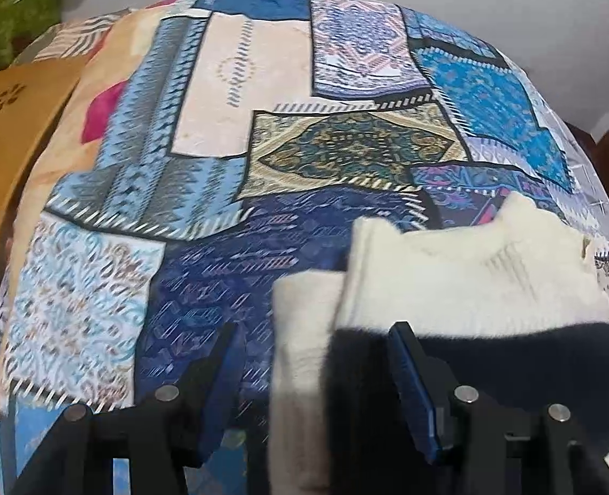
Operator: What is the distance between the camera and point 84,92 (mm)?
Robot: 363 millimeters
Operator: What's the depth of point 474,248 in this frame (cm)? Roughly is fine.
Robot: 21 centimeters
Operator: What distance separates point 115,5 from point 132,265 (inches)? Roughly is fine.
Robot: 57 inches
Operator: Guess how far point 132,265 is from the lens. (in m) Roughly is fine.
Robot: 0.24 meters
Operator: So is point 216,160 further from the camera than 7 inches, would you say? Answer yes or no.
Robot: Yes
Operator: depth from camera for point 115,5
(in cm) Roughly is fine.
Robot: 95 centimeters
